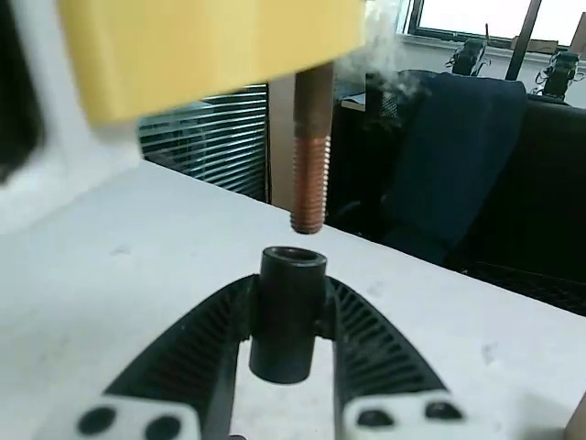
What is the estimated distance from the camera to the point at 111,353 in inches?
11.04

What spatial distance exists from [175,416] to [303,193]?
0.196 feet

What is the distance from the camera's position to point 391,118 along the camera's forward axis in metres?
0.446

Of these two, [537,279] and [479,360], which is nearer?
[479,360]

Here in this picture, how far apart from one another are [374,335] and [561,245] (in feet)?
1.308

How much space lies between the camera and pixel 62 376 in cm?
26.3

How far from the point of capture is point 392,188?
0.423 metres

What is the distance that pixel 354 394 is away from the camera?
0.080 meters

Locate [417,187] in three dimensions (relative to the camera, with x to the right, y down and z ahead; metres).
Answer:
(0.126, -0.026, 0.404)

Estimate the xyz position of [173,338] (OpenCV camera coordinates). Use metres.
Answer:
(-0.027, 0.029, 0.097)

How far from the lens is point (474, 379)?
27.5 cm

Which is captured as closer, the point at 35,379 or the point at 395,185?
the point at 35,379

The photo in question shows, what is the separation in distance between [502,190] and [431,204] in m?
0.066

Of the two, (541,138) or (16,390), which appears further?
(541,138)

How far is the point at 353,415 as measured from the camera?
75 mm

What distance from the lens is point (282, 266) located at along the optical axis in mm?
116

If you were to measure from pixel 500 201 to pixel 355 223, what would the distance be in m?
0.206

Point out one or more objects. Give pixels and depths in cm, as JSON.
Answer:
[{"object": "black sleeve", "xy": [288, 316], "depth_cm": 11.8}]
